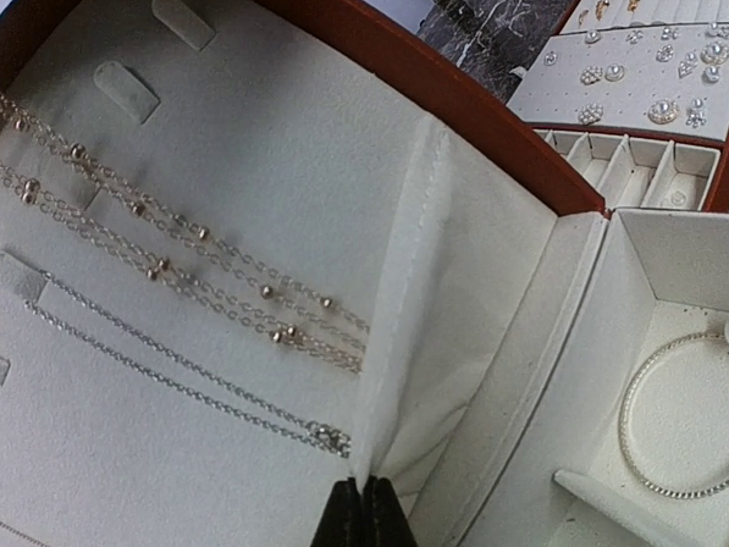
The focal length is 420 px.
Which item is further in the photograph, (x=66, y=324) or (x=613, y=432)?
(x=613, y=432)

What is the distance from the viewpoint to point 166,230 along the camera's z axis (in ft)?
0.301

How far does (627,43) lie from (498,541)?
256 mm

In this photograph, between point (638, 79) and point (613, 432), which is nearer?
point (613, 432)

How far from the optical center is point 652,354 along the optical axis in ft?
0.419

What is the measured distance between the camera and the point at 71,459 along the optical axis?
0.081 meters

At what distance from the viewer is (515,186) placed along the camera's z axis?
122 millimetres

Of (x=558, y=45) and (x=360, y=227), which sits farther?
(x=558, y=45)

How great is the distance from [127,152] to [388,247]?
0.236 feet

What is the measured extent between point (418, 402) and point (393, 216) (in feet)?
0.169

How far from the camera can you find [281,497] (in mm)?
100

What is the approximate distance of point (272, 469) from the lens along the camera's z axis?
0.327 ft

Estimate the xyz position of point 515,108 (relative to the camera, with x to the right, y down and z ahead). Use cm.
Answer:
(9.5, -10.3, 23.7)

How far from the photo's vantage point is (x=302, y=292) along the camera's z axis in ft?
0.339

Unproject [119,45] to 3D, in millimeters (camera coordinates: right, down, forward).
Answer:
(-64, -60, 85)

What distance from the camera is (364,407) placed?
107 millimetres
